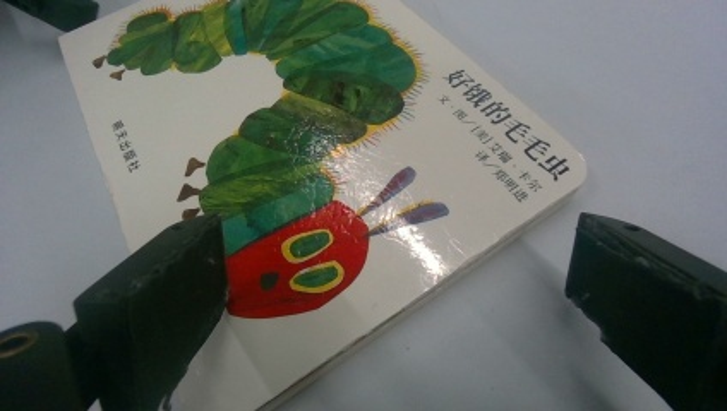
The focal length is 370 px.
Query: Is the spot at (191, 295) at a shallower depth than the spot at (261, 43)?
Result: yes
Query: Is the spot at (518, 298) at a shallower depth than the spot at (690, 367)?
Result: no
Query: Is the spot at (230, 365) at a shallower depth than the spot at (66, 303)?
Result: yes
